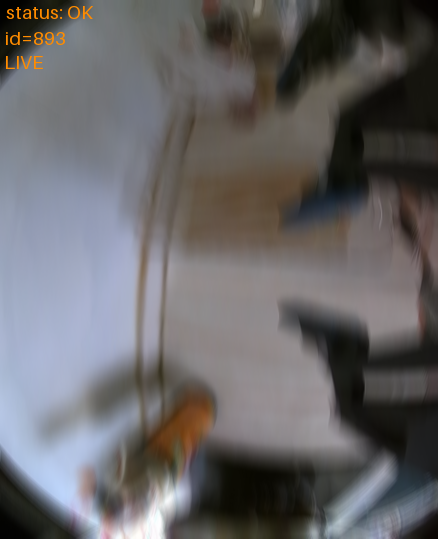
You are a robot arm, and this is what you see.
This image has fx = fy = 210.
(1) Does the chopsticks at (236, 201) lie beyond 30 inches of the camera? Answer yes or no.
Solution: No.
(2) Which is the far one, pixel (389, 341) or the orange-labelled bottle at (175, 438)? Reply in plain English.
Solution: Of pixel (389, 341) and the orange-labelled bottle at (175, 438), the more remote from the camera is pixel (389, 341).
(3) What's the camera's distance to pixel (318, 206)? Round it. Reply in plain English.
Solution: In this image, the depth of pixel (318, 206) is roughly 3 inches.
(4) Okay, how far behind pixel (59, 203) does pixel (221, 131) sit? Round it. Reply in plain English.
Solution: Pixel (221, 131) is more remote from the camera than pixel (59, 203) by 6 inches.
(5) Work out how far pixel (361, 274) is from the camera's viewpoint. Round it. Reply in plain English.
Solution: Pixel (361, 274) sits 9 inches from the camera.
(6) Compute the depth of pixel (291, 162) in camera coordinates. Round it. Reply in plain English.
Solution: From the lens, pixel (291, 162) is about 10 inches away.
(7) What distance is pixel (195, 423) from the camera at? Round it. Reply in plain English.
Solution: The distance from the camera to pixel (195, 423) is 8 inches.
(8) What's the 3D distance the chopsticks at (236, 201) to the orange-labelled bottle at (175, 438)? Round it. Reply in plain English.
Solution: distance from the chopsticks at (236, 201) to the orange-labelled bottle at (175, 438) is roughly 12 inches
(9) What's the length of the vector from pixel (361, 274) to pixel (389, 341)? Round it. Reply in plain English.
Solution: The 3D distance between pixel (361, 274) and pixel (389, 341) comes to 4 inches.
